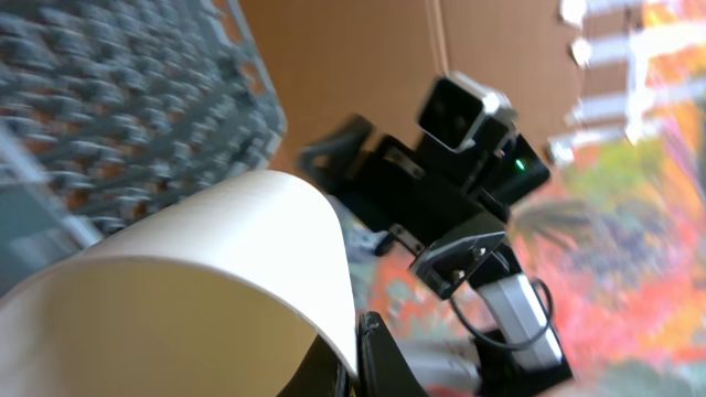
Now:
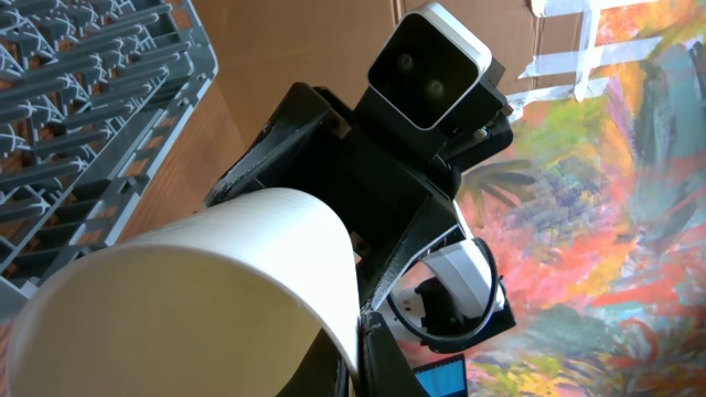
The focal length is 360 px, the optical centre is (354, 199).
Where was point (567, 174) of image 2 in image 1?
[626, 216]
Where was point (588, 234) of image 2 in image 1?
[657, 279]
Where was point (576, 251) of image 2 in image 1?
[645, 299]
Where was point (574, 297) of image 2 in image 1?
[648, 350]
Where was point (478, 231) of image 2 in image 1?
[532, 274]
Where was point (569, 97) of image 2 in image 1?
[621, 138]
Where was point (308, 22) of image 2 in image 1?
[361, 81]
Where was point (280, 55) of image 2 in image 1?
[336, 110]
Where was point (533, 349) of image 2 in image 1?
out of view
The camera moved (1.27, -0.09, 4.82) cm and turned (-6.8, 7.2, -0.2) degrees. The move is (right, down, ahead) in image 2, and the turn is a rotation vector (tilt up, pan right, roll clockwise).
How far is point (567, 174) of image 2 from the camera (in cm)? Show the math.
In image 1: (626, 216)
Lens distortion: small
Without the rotation = (626, 216) rotated by (6.8, -7.2, 0.2) degrees = (561, 174)
Parallax in x = 561 - 567 = -6 px, too small to triangulate
Depth by eye ≈ 109.2 cm
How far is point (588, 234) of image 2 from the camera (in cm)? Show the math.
In image 1: (657, 279)
Lens distortion: small
Without the rotation = (657, 279) rotated by (6.8, -7.2, 0.2) degrees = (582, 231)
Parallax in x = 582 - 588 = -6 px, too small to triangulate
Depth by eye ≈ 123.8 cm
